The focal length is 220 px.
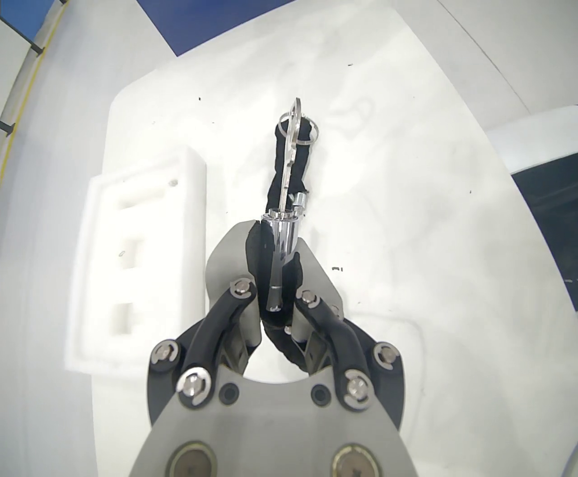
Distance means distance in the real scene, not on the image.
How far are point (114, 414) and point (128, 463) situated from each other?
6.2 centimetres

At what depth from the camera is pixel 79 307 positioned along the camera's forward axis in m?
0.298

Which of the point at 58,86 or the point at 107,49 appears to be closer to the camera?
the point at 107,49

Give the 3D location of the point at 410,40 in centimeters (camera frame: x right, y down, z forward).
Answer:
(19.9, -30.0, 29.6)

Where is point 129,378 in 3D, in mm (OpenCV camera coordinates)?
(-173, 160, 243)

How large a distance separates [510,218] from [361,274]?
0.163 m

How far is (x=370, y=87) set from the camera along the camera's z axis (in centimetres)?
29.5

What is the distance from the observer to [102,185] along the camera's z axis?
1.167 ft

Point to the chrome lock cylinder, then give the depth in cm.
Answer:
(283, 231), 10.8 cm

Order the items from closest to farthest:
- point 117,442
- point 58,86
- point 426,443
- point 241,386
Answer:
1. point 241,386
2. point 426,443
3. point 117,442
4. point 58,86

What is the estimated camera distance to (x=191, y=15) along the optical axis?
0.429 metres

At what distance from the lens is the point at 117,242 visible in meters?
0.314

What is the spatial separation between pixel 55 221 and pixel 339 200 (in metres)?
2.003

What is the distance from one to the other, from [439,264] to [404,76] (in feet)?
0.858

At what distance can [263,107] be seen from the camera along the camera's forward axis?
341 mm

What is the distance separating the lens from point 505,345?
0.183 m

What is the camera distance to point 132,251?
0.993 ft

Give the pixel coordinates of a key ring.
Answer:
(312,130)

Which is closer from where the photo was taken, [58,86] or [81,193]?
[81,193]
